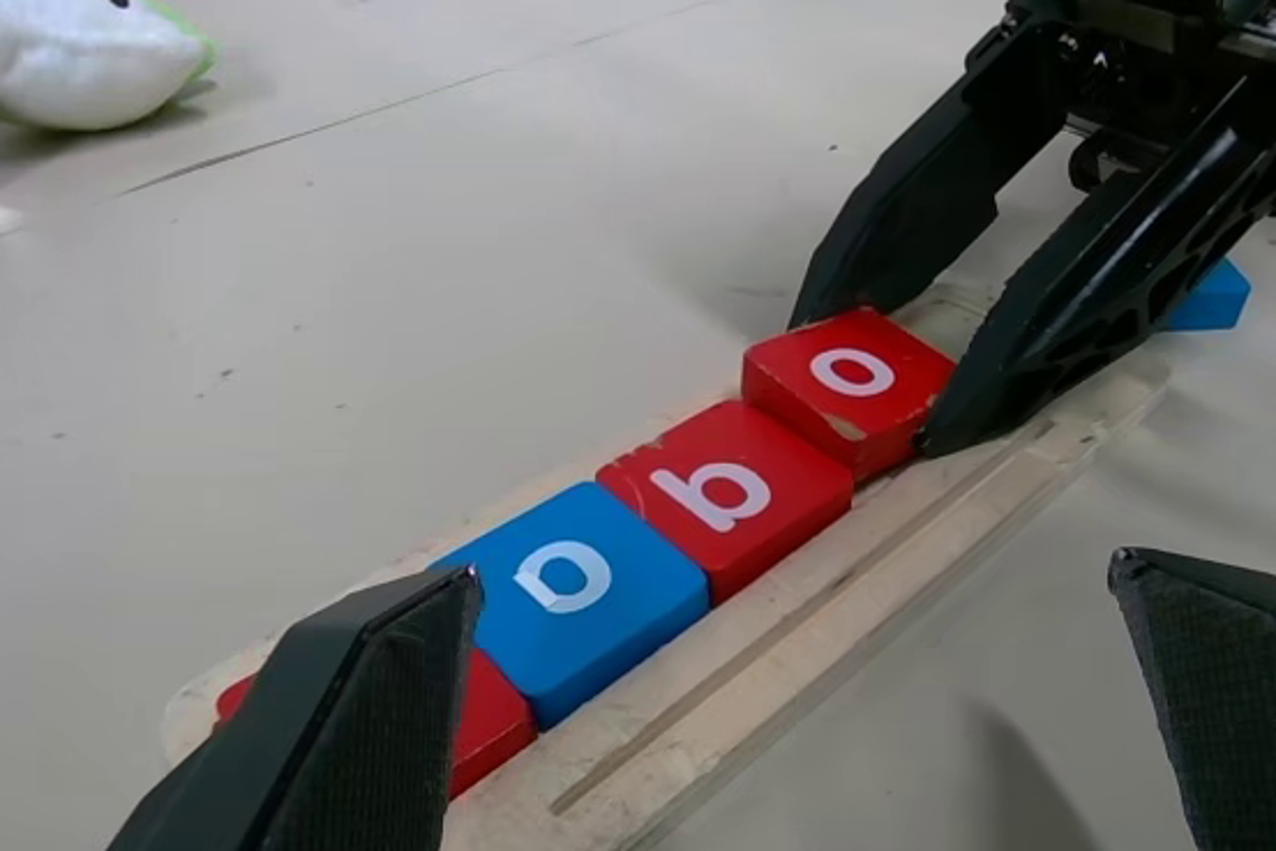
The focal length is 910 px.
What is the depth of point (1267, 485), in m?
0.153
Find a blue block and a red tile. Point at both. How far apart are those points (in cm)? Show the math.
Blue block: pixel (589, 593), depth ≈ 13.1 cm
Red tile: pixel (497, 727), depth ≈ 11.6 cm
Gap in the image plane ≈ 1.9 cm
Depth gap = 13.1 - 11.6 = 1.5 cm
Distance = sqrt(gap in the image plane^2 + depth gap^2) = sqrt(1.9^2 + 1.5^2) = 2.4 cm
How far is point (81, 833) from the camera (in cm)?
11.3
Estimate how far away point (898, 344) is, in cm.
16.4
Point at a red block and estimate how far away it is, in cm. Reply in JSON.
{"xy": [727, 485], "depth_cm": 14.6}
